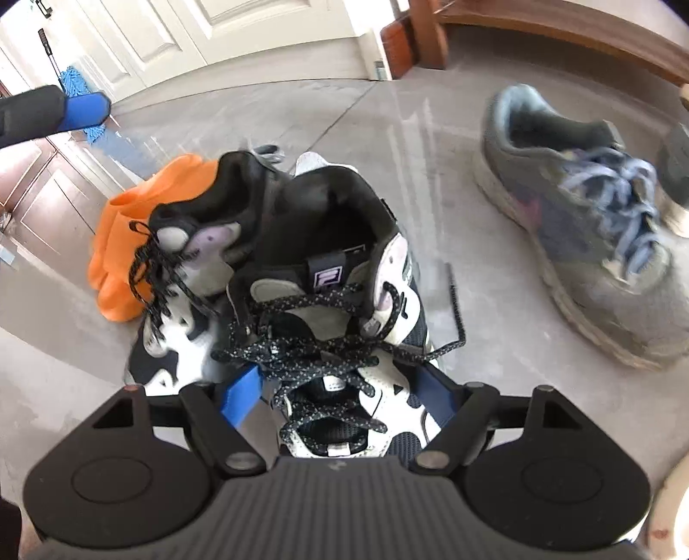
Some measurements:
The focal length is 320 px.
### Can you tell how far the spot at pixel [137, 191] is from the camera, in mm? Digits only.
373

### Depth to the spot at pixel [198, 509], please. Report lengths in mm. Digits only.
40

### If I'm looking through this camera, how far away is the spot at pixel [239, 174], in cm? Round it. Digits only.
22

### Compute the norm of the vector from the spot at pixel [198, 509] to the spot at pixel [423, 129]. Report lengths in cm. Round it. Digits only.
39

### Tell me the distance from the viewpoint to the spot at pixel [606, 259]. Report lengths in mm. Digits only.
154

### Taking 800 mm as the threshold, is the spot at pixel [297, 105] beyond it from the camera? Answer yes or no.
no

